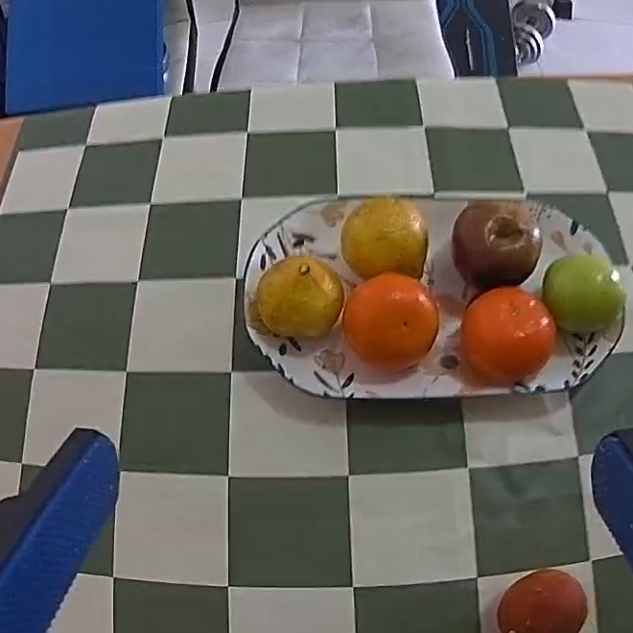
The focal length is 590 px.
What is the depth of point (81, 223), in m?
0.468
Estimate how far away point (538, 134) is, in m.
0.518
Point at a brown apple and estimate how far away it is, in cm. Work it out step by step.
Position in the image: (498, 240)
Opposite edges: (451, 245), (541, 245)
Apparent size = 541 − 451 = 90 px
Real size ≈ 6.3 cm
Depth = focal length × real size / apparent size = 590 × 6.3 / 90 = 41.3 cm
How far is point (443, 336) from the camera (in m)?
0.411
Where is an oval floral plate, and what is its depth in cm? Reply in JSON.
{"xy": [322, 365], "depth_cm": 39.6}
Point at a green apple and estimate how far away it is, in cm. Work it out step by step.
Position in the image: (583, 292)
Opposite edges: (583, 254), (583, 332)
Apparent size = 332 − 254 = 78 px
Real size ≈ 5.3 cm
Depth = focal length × real size / apparent size = 590 × 5.3 / 78 = 40.1 cm
